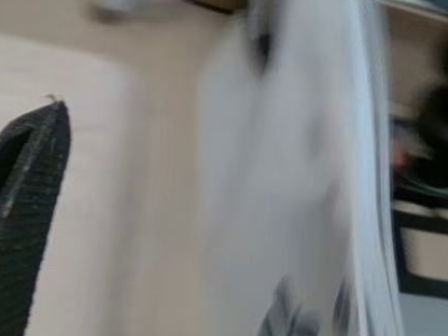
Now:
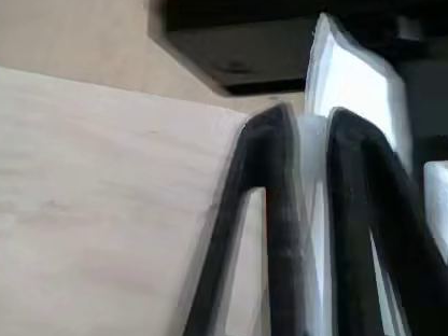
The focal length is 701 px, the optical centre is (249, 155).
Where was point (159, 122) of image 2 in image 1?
[29, 62]
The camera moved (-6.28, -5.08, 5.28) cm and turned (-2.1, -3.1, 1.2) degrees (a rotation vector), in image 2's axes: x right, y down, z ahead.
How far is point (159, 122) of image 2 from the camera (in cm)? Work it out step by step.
Same point in image 1: (29, 62)
Lens distortion: small
Corrected for the turn = (29, 62) rotated by (2.1, 3.1, -1.2) degrees = (67, 42)
Disparity in x = 67 - 159 = -92 px
Pixels from centre = 67 - 249 = -182 px
Depth = (focal length · move right - pixels from centre · move ahead) / disparity = (701 · (-6.28) - (-182) · 5.28) / (-92) = (-4402.28 - (-960.96)) / (-92) = -3441.32 / (-92) = 37.4 cm
